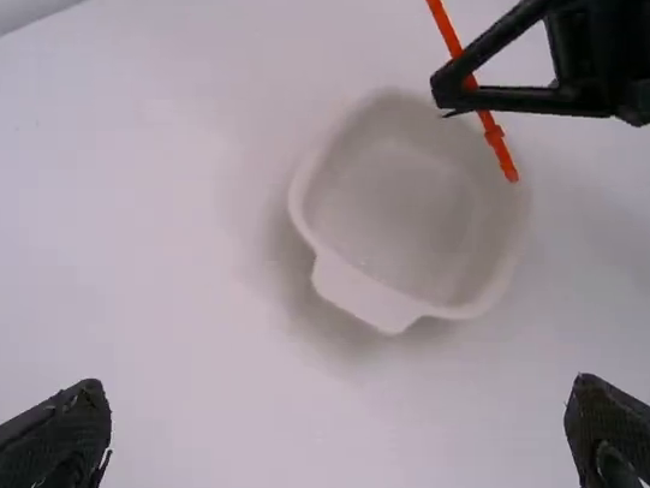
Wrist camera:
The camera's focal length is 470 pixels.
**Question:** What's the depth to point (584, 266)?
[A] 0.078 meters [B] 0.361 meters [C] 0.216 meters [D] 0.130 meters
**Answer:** [B] 0.361 meters

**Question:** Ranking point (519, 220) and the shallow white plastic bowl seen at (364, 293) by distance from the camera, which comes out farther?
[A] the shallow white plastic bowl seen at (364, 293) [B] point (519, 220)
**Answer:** [B] point (519, 220)

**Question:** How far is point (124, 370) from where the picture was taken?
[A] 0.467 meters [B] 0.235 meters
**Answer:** [B] 0.235 meters

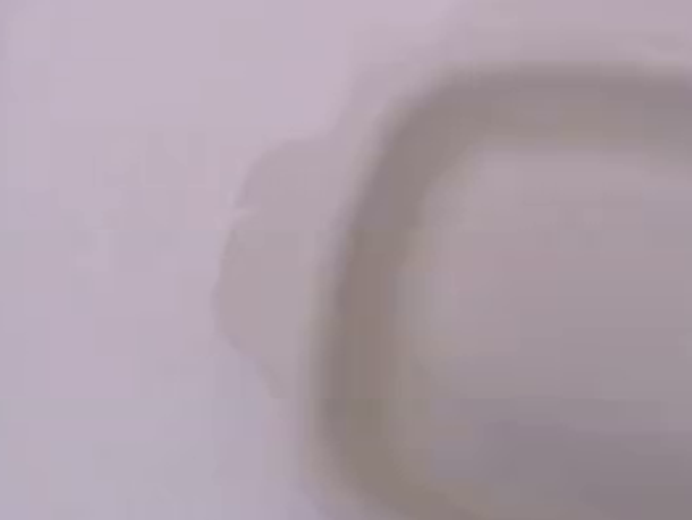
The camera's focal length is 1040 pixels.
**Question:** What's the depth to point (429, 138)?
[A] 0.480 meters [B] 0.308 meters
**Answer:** [B] 0.308 meters

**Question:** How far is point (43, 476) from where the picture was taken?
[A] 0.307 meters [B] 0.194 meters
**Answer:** [A] 0.307 meters

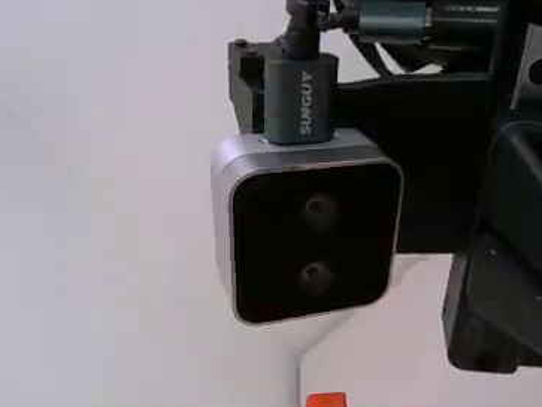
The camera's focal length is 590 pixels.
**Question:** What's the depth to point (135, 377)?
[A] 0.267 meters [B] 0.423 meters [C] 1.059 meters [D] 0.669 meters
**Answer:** [D] 0.669 meters

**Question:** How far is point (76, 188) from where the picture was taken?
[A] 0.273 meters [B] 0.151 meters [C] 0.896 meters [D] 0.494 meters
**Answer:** [C] 0.896 meters

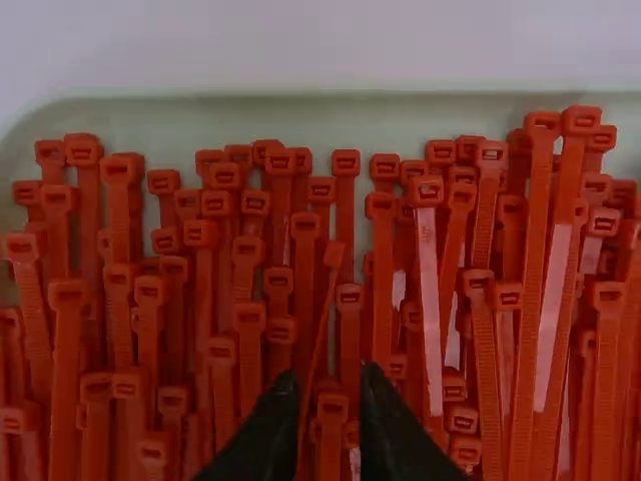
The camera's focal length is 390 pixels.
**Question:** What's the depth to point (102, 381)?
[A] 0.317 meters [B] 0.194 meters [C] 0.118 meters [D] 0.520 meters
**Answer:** [C] 0.118 meters

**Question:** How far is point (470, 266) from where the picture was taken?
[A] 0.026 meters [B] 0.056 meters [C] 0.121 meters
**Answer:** [C] 0.121 meters

